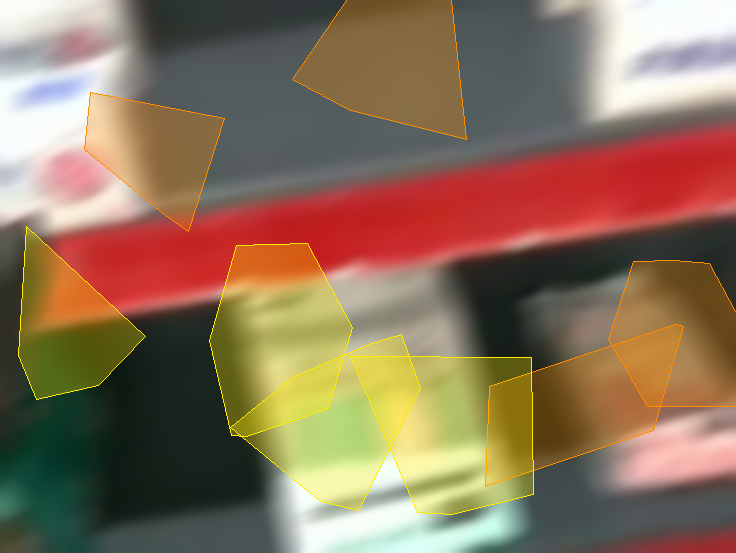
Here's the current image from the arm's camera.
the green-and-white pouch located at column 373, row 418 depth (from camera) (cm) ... 67.8
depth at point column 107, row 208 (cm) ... 37.6
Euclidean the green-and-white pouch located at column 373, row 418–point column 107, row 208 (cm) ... 35.3
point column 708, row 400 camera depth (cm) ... 72.6
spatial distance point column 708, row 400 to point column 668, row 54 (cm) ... 41.3
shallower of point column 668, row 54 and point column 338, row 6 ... point column 668, row 54
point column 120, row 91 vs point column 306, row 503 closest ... point column 120, row 91
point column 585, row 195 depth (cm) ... 40.1
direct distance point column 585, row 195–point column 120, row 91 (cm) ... 21.0
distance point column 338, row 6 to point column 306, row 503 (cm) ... 36.3
